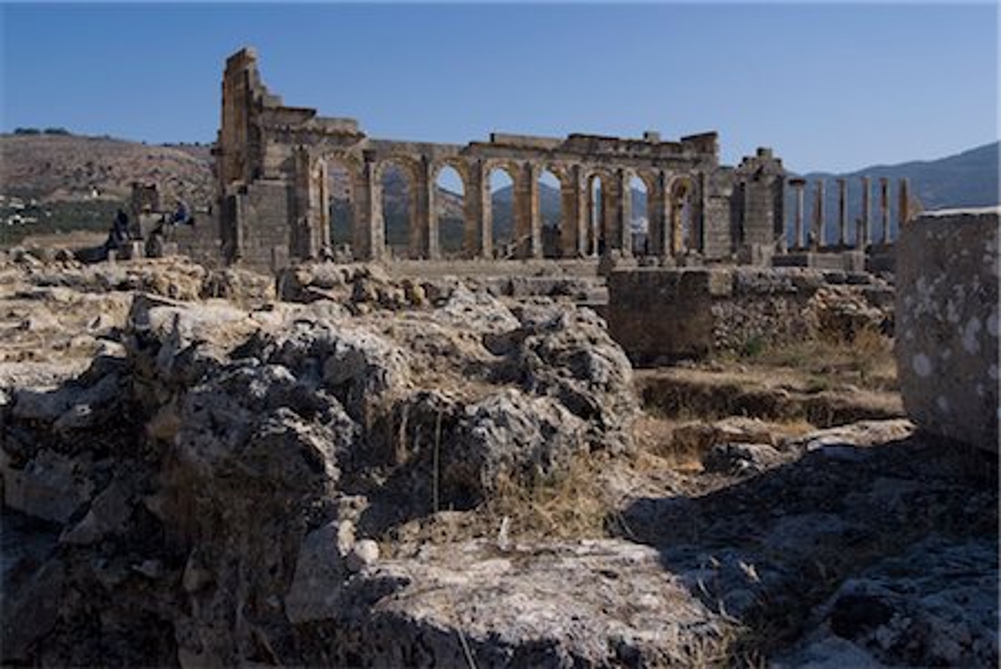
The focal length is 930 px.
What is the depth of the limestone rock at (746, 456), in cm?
387.9
